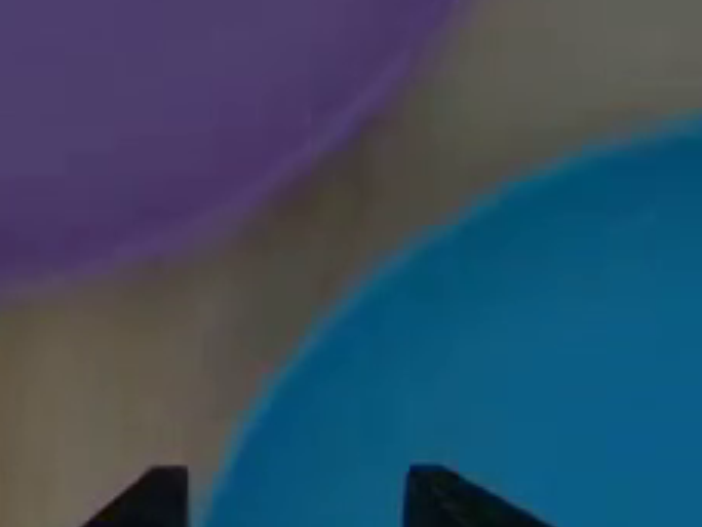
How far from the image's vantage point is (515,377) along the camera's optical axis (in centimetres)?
19.2

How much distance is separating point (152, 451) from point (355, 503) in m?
0.041

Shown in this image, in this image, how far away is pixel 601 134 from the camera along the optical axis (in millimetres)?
192

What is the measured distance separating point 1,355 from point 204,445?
43 mm

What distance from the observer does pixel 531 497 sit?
195mm

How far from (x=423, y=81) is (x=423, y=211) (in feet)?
0.076

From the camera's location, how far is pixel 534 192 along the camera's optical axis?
0.601ft

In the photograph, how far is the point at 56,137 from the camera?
175mm

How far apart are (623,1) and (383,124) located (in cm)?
4.8

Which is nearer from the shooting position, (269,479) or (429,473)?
(429,473)

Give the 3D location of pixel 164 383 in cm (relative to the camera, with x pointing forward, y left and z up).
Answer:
(18.8, 3.6, -2.3)

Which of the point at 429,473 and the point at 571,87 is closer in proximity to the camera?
the point at 429,473

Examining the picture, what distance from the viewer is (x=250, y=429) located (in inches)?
7.28

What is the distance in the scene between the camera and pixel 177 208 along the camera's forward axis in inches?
6.47

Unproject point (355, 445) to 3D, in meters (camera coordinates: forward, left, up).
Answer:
(0.190, -0.001, -0.035)

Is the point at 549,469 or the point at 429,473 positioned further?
the point at 549,469

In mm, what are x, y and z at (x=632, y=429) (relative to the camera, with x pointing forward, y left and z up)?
(196, -53, -32)

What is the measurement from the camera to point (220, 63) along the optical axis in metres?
0.176

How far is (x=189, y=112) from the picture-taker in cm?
17.6

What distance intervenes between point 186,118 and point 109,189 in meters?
0.018
